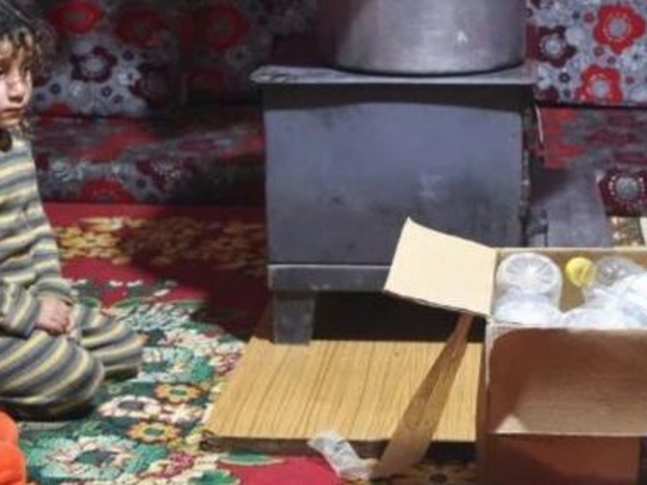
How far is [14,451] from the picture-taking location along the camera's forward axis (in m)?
2.25

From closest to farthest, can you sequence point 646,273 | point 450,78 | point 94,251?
point 646,273, point 450,78, point 94,251

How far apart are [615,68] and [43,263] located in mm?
1967

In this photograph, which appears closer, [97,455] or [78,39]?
[97,455]

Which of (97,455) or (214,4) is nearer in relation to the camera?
(97,455)

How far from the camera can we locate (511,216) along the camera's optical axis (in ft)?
9.11

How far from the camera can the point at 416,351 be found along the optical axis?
2.88 meters

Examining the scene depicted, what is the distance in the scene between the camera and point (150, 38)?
415 centimetres

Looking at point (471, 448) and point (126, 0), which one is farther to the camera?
point (126, 0)

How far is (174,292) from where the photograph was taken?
3225 mm

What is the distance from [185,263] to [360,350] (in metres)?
0.66

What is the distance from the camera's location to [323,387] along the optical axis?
2.68 m

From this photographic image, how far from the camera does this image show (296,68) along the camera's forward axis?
280 cm

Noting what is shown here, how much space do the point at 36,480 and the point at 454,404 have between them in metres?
0.69

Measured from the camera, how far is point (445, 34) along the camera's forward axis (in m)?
2.71

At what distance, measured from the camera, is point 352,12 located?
274cm

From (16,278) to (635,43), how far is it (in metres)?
2.08

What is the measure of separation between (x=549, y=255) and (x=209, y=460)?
619 millimetres

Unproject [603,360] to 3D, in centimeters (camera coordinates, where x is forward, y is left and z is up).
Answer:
(194, -36, -15)

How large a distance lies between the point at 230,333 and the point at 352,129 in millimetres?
496

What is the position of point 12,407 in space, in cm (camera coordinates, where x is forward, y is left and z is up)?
(257, 51, -27)

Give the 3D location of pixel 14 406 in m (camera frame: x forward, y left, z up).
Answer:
(2.57, 0.50, -0.27)

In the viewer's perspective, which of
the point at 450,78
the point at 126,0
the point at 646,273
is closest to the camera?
the point at 646,273
